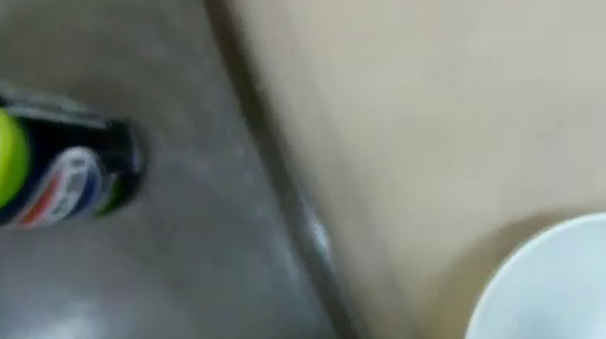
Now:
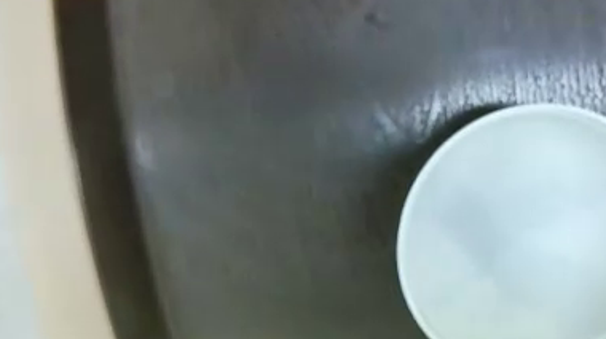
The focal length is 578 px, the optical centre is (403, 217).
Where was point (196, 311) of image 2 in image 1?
out of view
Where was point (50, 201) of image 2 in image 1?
out of view
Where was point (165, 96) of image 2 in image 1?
out of view
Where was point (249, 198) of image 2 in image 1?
out of view
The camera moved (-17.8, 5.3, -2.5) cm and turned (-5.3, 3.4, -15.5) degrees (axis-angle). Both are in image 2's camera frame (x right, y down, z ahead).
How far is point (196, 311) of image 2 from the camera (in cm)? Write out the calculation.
In image 1: out of view, so can't triangulate
Estimated depth ≈ 27.7 cm
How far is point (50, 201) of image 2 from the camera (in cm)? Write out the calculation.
In image 1: out of view, so can't triangulate
Estimated depth ≈ 25.6 cm
